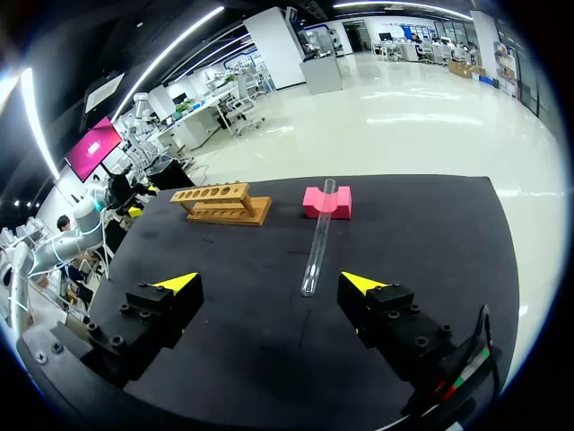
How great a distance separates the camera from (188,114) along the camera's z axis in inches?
123.84

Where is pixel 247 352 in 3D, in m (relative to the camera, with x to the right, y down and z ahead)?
(-0.041, 0.208, 0.216)

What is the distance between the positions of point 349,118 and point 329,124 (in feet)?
0.960

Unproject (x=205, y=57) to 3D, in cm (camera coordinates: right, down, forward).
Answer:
(-235.0, -513.7, 452.6)

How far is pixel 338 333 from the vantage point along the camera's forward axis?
197 millimetres

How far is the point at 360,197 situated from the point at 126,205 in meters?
0.616

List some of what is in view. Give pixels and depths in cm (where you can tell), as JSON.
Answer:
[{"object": "block", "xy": [328, 202], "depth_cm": 31.5}, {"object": "tube", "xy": [319, 239], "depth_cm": 29.4}, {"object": "rack", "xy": [220, 202]}]

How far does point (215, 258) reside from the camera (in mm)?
360

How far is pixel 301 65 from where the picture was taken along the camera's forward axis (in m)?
2.845

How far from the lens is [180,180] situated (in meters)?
2.039

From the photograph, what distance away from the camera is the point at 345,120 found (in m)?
2.183

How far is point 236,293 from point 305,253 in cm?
13.3

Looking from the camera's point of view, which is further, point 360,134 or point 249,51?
point 249,51

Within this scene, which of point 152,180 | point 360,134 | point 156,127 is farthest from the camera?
point 156,127

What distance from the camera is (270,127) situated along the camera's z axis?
281.4 centimetres

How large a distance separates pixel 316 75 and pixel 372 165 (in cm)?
260.2

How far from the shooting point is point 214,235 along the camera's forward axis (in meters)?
0.407

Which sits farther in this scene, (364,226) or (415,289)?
(364,226)
